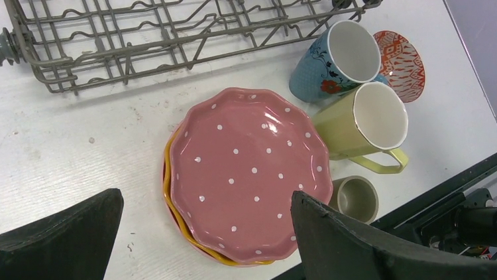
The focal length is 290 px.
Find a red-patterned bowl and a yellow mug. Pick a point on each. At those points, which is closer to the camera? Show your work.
Red-patterned bowl: pixel (401, 71), depth ≈ 47.1 cm
Yellow mug: pixel (366, 121), depth ≈ 35.9 cm
Compare the depths: 35.9 < 47.1
Closer to the camera: yellow mug
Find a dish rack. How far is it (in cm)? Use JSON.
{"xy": [110, 41], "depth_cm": 35.2}
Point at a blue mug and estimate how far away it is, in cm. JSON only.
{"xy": [329, 66], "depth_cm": 33.8}
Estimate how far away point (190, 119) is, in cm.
31.0
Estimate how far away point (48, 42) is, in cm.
32.9
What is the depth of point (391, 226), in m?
0.454
